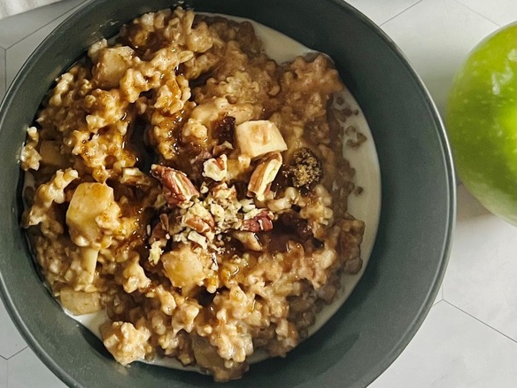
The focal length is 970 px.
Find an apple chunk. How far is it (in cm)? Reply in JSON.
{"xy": [90, 213], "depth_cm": 34.6}
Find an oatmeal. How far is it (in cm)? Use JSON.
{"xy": [193, 192], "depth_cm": 34.9}
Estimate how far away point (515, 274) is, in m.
0.395
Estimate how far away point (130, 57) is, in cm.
35.7
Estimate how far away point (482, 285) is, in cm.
39.5
